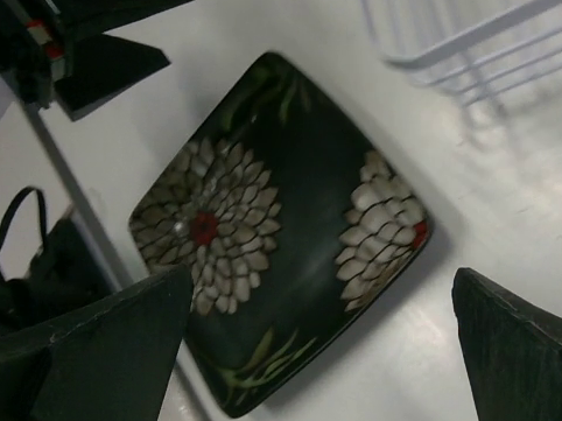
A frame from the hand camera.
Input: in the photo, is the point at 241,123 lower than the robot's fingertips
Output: No
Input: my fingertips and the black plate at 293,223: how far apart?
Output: 17 cm
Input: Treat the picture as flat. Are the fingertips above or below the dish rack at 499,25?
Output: Below
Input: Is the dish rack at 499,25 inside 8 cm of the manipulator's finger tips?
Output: No
